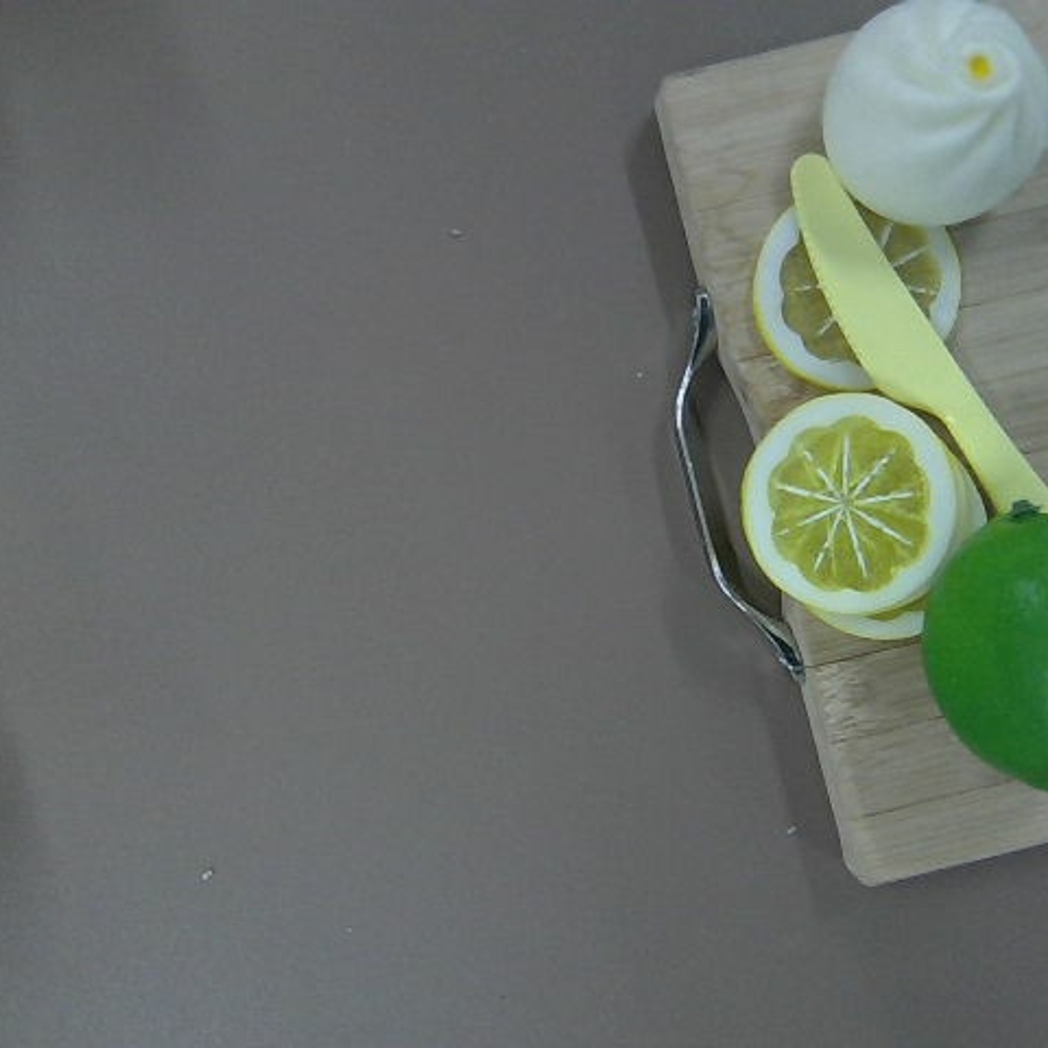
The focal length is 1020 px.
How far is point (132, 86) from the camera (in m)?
0.306
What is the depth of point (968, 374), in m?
0.288
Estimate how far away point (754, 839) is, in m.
0.298
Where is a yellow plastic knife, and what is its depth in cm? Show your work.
Position in the image: (887, 328)
Endpoints: (871, 379), (936, 334)
Apparent size = sqrt((936 - 871)**2 + (379 - 334)**2) = 79 px
Actual size ~ 2.1 cm
Distance from the camera = focal length * actual size / apparent size = 1020 * 2.1 / 79 = 27.1 cm
